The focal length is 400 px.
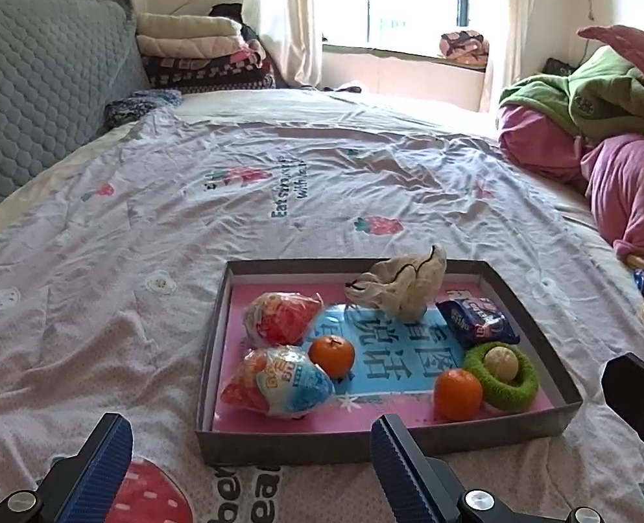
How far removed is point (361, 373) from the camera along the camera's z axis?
327 millimetres

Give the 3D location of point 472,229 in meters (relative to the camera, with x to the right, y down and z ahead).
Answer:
(0.239, -0.056, 0.605)

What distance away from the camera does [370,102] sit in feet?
5.153

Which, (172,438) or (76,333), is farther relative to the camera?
(76,333)

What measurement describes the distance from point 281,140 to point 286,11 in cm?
199.1

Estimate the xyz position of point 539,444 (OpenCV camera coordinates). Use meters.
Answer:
(0.184, 0.138, 0.267)

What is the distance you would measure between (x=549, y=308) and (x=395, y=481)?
16.97 inches

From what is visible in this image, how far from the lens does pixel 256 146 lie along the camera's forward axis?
0.860 m

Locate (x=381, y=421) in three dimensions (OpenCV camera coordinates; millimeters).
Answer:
(19, 46, 111)

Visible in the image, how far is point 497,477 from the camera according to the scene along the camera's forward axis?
9.62 inches

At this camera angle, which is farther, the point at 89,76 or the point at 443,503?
the point at 89,76

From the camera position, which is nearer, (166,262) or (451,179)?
(166,262)

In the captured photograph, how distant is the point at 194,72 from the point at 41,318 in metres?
1.741

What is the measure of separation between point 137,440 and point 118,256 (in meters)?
0.274

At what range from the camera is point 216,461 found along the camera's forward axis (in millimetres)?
244

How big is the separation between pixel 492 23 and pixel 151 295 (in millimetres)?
3364

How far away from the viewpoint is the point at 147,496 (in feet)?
0.683

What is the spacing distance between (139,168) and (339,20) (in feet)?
10.164

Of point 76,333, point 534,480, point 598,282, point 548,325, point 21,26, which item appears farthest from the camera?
point 21,26

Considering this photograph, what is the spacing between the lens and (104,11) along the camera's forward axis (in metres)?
1.253

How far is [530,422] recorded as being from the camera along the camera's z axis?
0.853 feet

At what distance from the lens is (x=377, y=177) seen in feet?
2.432

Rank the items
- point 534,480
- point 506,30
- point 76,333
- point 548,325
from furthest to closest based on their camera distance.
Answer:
point 506,30, point 548,325, point 76,333, point 534,480
